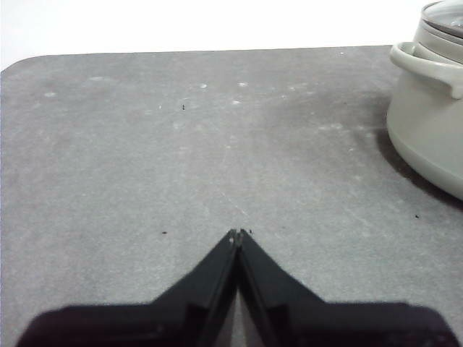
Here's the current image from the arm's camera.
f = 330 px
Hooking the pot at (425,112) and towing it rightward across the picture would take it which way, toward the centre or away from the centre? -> away from the centre
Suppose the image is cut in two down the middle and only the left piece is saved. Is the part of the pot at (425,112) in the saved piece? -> no
